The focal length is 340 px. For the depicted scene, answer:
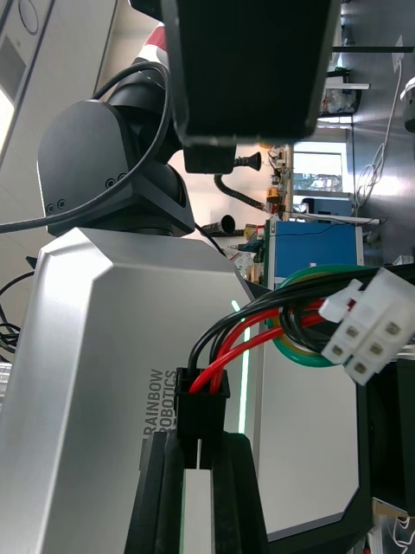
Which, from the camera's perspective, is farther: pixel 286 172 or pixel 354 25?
pixel 354 25

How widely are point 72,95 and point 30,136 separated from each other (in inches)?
32.51

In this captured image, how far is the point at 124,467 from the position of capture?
189 millimetres

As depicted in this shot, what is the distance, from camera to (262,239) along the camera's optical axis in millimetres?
2895

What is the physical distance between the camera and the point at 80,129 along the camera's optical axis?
291mm

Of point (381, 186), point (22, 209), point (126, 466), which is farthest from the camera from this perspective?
point (22, 209)

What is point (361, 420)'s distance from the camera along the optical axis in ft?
0.893

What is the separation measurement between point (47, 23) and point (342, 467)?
153.64 inches

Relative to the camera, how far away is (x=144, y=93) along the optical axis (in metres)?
0.298

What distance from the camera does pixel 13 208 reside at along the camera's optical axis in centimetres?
270.7

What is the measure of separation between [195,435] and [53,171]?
275 mm

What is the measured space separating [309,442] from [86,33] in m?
4.464

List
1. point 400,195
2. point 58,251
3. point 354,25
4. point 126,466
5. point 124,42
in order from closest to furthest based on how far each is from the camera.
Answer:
point 126,466
point 58,251
point 400,195
point 354,25
point 124,42

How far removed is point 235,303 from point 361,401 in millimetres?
141

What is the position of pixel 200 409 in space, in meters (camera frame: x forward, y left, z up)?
(0.092, 0.001, -0.036)

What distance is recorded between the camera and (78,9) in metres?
3.379

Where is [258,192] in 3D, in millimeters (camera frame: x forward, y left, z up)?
(3347, -545, 841)

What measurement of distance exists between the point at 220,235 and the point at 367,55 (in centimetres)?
197.0

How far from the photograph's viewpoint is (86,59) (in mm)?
3575

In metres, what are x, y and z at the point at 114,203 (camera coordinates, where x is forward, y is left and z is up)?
(0.276, 0.072, 0.060)

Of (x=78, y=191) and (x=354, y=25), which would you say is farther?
(x=354, y=25)

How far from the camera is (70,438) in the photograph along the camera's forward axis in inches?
7.30
